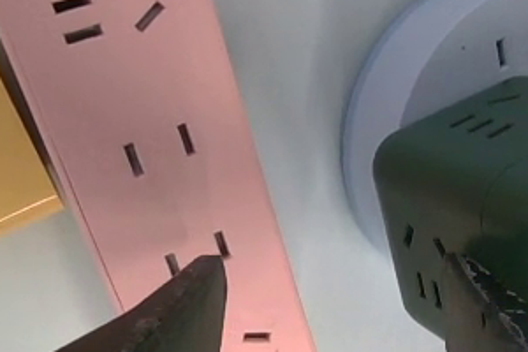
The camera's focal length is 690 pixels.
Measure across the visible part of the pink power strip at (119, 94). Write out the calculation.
Actual size ≈ 4.4 cm
Edge pixels: (39, 127), (225, 52)
Size in the image = √((225 - 39)² + (127 - 52)²) = 201 px
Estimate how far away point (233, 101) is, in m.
0.17
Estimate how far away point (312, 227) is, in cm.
21.6
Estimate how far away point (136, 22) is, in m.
0.15
